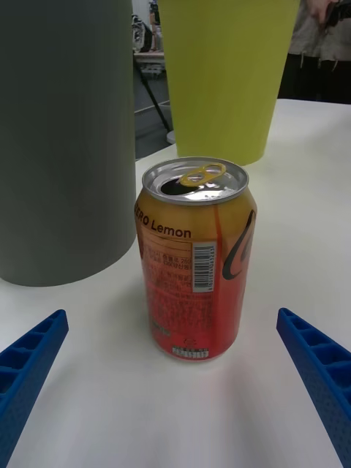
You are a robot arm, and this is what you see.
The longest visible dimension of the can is 127 millimeters.
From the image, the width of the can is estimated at 60 millimeters.
